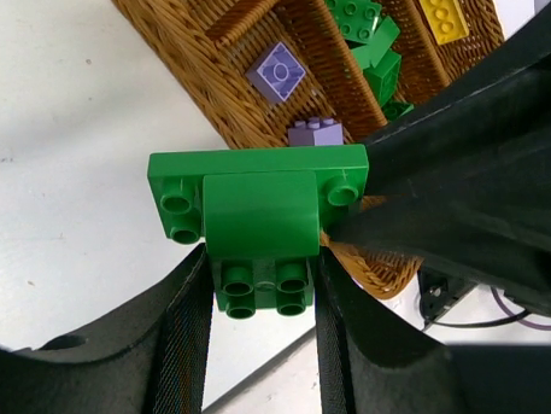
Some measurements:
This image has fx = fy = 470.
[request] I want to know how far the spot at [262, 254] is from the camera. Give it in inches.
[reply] 5.3 inches
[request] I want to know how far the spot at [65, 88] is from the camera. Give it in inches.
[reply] 11.3 inches
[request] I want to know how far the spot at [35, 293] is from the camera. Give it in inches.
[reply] 11.6 inches
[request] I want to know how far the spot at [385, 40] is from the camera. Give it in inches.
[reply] 15.6 inches
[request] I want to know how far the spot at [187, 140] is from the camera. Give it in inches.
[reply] 13.5 inches
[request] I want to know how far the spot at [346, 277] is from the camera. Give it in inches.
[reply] 4.6 inches
